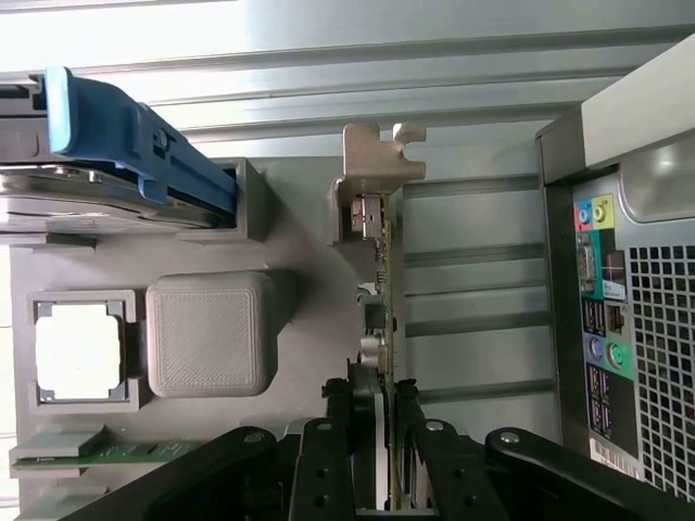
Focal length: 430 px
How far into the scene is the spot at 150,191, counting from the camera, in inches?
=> About 4.4 in.
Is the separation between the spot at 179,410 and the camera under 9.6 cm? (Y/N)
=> N.
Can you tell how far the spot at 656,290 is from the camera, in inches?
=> About 6.8 in.
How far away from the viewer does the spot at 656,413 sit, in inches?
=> About 7.2 in.
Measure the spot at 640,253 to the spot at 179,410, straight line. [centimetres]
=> About 24.3 cm.
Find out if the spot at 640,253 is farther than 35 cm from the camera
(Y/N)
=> N.
